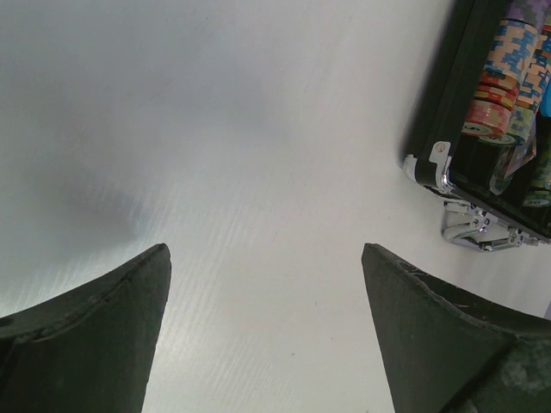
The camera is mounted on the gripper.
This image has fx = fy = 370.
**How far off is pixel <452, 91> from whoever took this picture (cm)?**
23.4 cm

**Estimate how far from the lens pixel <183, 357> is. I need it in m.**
0.185 m

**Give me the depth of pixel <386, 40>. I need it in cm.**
21.9 cm

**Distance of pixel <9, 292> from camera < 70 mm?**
No

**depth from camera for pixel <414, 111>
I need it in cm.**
25.5 cm

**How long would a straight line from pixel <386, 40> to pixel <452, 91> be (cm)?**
5.5 cm

